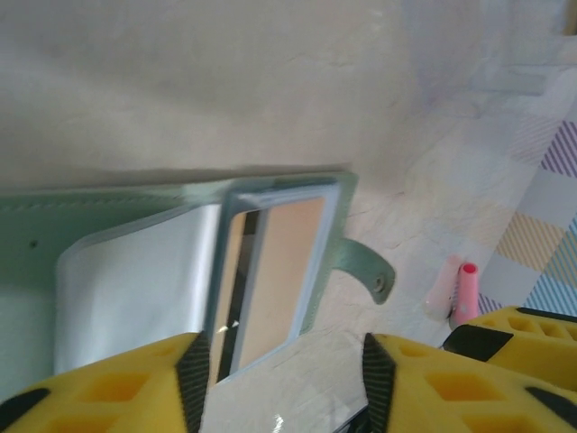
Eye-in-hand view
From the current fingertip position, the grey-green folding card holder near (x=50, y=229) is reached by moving 64 mm to the left, 28 mm up and 16 mm forward.
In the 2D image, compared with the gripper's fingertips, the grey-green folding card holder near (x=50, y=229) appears higher.
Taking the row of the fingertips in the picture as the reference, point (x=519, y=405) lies below it.
